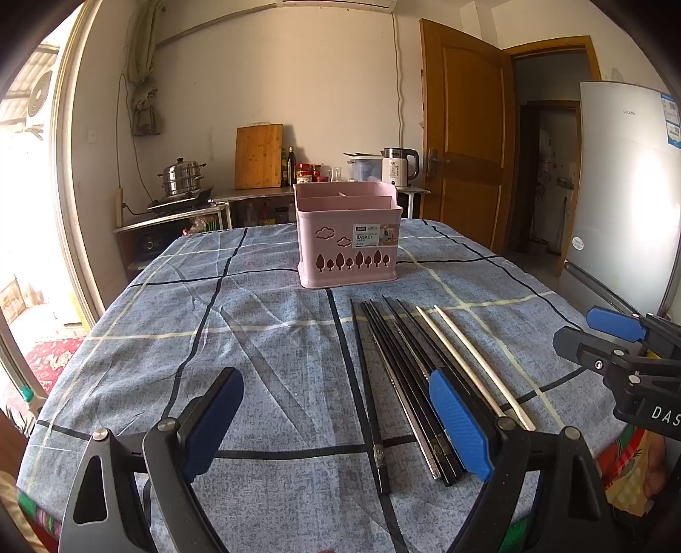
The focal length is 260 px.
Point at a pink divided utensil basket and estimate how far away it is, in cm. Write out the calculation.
Location: (348, 223)
Opposite edges: (298, 236), (398, 232)
Size in pixels = √((398 − 298)² + (236 − 232)²) = 100 px
Actual size ≈ 14.3 cm
Distance = focal length × actual size ÷ size in pixels = 260 × 14.3 ÷ 100 = 37.2 cm
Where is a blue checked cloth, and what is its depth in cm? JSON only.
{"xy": [289, 480], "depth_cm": 14.0}
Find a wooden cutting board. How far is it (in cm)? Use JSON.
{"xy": [258, 143], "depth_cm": 143.3}
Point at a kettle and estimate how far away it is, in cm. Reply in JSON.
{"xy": [396, 166], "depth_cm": 127.2}
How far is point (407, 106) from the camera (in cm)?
147.8
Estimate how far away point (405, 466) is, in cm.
14.9
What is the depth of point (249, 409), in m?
0.192
